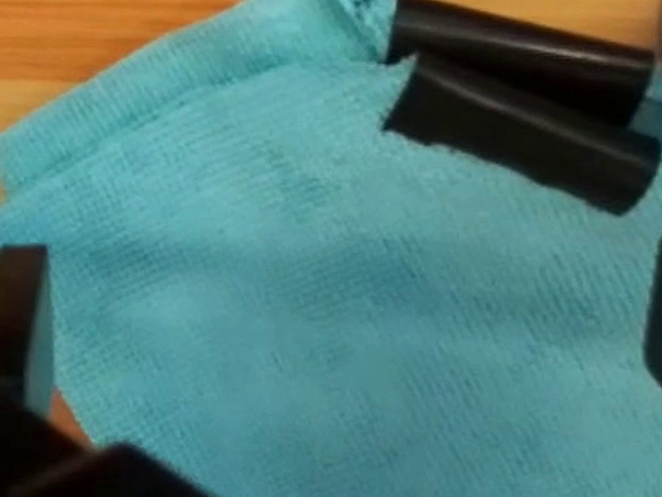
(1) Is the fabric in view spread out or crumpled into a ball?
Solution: The fabric is mostly spread out.
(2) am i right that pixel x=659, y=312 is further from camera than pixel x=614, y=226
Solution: no
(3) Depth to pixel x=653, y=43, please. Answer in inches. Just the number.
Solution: 9.6
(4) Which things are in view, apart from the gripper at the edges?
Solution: A blue cloth, black cylindrical objects and a wooden surface.
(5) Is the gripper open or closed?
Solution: The gripper is open.
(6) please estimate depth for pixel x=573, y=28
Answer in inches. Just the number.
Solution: 9.6
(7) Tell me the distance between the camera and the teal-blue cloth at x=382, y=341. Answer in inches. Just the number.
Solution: 10.1
